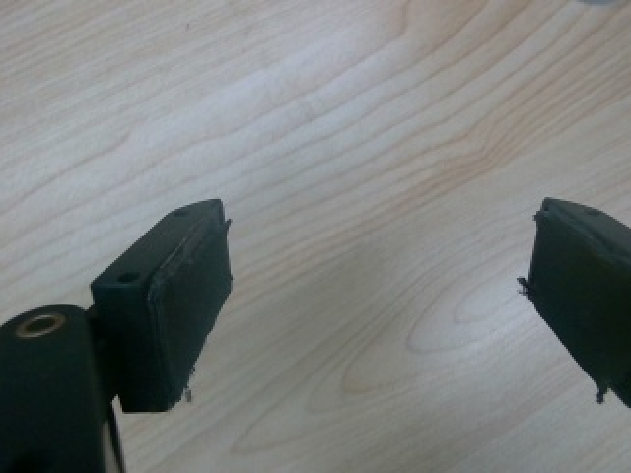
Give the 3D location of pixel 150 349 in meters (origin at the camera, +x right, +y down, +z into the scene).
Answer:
(-0.028, 0.019, 0.075)

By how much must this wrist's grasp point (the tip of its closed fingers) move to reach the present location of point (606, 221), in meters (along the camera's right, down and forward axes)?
(0.047, 0.001, -0.022)

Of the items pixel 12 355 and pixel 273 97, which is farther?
pixel 273 97

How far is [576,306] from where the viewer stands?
0.277 feet

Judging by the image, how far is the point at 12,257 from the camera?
0.574 ft

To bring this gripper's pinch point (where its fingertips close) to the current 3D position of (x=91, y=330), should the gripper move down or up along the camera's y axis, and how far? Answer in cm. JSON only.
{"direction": "down", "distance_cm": 2.0}

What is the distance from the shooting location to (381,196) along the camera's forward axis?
175mm

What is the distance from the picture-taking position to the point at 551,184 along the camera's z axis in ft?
0.572

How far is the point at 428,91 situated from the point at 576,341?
0.129m

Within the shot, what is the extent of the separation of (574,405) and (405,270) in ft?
0.281

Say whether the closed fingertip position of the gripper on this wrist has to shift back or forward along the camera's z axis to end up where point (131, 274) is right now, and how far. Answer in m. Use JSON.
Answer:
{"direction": "back", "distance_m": 0.031}

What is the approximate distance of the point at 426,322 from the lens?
0.547 feet

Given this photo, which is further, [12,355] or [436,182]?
[436,182]

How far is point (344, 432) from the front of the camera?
16.1cm

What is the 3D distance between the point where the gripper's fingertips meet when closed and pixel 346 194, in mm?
70

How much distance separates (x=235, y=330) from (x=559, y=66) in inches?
7.09

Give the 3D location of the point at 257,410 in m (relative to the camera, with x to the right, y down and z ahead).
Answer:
(-0.021, 0.066, 0.163)

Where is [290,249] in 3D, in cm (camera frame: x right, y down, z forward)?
(-0.9, 0.5, 17.3)

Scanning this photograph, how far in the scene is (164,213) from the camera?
0.176 meters

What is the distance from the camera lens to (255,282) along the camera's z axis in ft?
0.561

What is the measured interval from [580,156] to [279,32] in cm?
14.2

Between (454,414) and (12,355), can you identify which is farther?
(454,414)

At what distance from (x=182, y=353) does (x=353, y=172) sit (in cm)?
11.4

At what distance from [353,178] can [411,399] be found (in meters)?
0.090

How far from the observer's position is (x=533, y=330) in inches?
6.50
